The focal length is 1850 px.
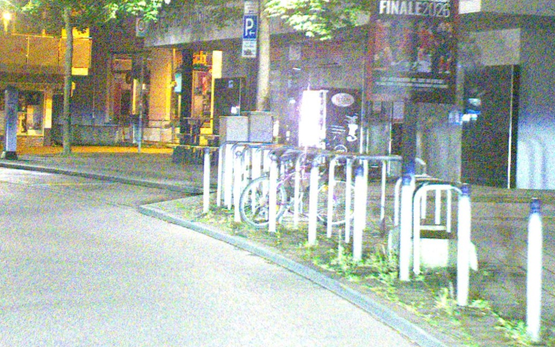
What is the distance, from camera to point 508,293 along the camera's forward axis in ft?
49.1

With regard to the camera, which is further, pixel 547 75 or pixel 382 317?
pixel 547 75

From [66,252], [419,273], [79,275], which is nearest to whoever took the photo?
[419,273]

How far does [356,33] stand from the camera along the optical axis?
132ft

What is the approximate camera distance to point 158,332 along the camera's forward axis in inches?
516

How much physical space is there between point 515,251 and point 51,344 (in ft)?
27.6

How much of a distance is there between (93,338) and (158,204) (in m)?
16.4

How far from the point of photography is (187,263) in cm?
1868

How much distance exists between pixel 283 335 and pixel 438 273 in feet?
11.9

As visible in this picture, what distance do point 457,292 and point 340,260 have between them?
3146 millimetres

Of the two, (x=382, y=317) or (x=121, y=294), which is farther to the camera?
(x=121, y=294)

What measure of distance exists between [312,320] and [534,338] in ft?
8.62

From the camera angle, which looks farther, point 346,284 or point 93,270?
point 93,270

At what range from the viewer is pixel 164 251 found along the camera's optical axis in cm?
2014

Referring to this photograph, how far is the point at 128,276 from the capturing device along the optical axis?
17.1 m

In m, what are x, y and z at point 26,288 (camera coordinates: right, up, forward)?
(-2.17, -0.99, 15.95)

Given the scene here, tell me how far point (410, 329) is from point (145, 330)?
187 centimetres

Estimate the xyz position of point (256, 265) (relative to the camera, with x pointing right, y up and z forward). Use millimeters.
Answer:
(-210, -915, 18480)

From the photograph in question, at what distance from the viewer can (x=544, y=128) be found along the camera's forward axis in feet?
114

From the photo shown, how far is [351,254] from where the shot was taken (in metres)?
18.1

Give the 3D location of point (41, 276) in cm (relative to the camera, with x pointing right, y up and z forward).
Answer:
(-218, -94, 1704)

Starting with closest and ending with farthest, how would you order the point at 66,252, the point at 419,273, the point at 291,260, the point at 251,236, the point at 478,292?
the point at 478,292
the point at 419,273
the point at 291,260
the point at 66,252
the point at 251,236

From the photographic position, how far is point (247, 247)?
67.7 feet
